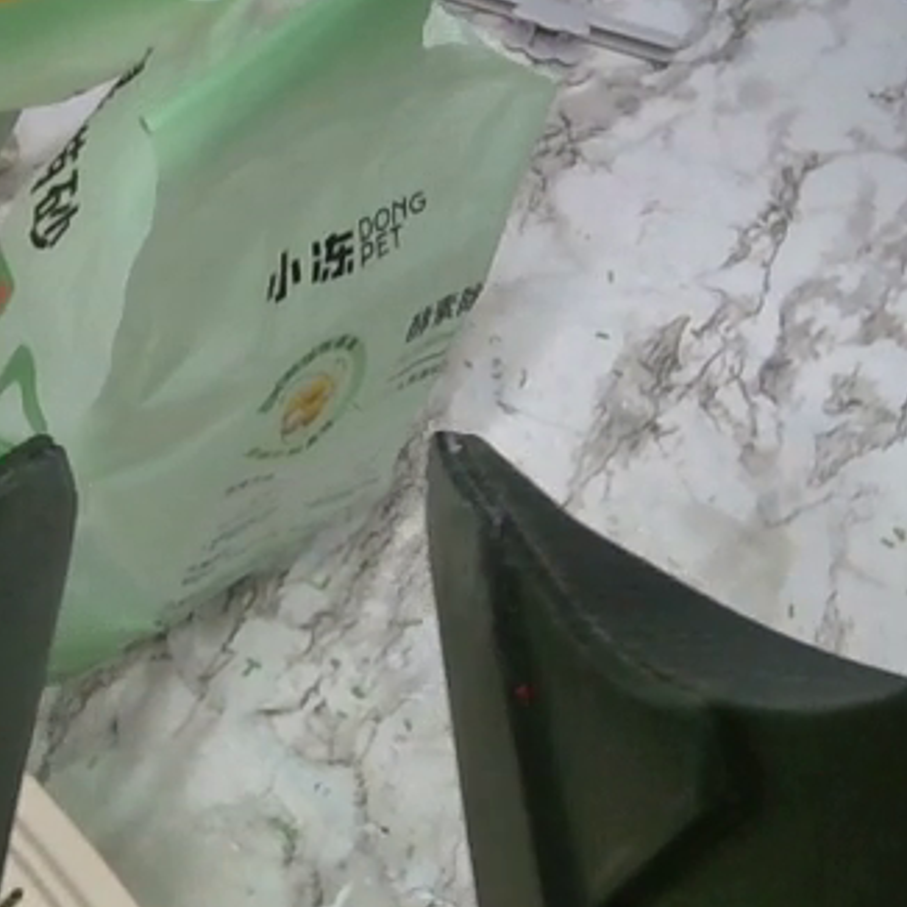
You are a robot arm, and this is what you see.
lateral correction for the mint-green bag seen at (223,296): Left.
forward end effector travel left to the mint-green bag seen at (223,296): 0.096 m.
